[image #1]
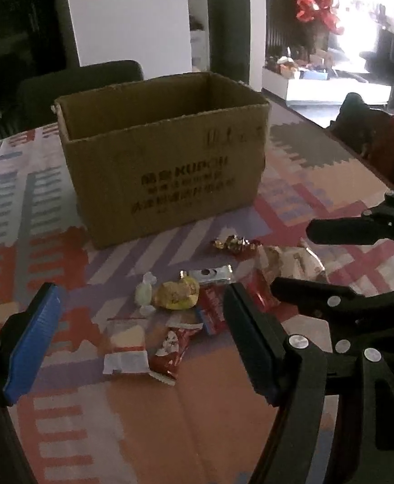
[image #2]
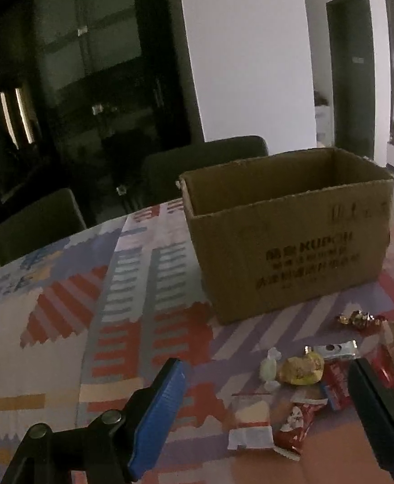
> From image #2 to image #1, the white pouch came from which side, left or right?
right
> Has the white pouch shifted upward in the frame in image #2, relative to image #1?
no
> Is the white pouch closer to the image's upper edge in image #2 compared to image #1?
no
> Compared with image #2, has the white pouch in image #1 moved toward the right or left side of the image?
left
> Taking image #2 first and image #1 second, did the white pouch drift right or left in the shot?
left
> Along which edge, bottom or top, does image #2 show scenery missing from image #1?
top
